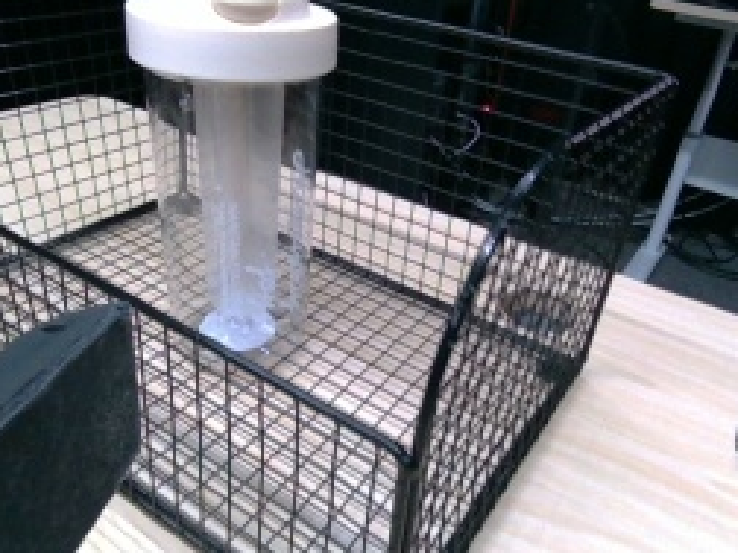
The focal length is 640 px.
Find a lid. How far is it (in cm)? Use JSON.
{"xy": [226, 24], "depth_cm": 22.9}
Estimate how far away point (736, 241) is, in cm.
208.4
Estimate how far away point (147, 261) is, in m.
0.410
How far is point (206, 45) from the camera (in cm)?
22.9
